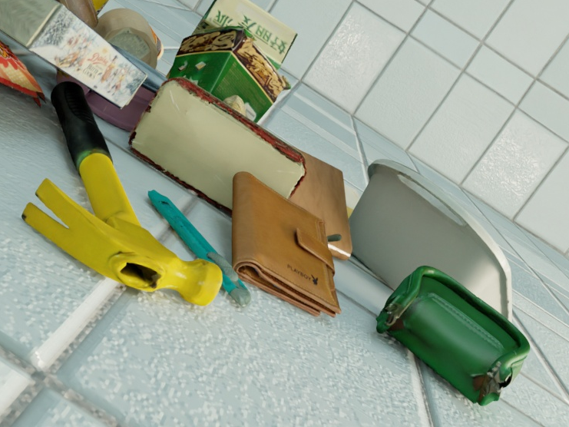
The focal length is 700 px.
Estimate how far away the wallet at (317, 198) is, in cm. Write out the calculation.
Opposite edges: (314, 157), (333, 256)
True size across the view ~ 11.4 cm
Apparent size = sqrt((333 - 314)**2 + (256 - 157)**2) = 101 px
Distance = focal length * true size / apparent size = 700 * 11.4 / 101 = 79.0 cm
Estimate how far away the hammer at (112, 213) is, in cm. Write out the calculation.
Opposite edges: (51, 91), (211, 301)
True size across the view ~ 20.7 cm
Apparent size = sqrt((211 - 51)**2 + (301 - 91)**2) = 264 px
Distance = focal length * true size / apparent size = 700 * 20.7 / 264 = 54.9 cm
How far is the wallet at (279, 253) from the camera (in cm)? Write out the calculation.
Opposite edges: (236, 173), (339, 312)
True size across the view ~ 15.5 cm
Apparent size = sqrt((339 - 236)**2 + (312 - 173)**2) = 173 px
Distance = focal length * true size / apparent size = 700 * 15.5 / 173 = 62.7 cm
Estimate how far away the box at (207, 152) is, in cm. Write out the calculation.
Opposite edges: (148, 106), (290, 197)
True size across the view ~ 16.9 cm
Apparent size = sqrt((290 - 148)**2 + (197 - 106)**2) = 169 px
Distance = focal length * true size / apparent size = 700 * 16.9 / 169 = 70.0 cm
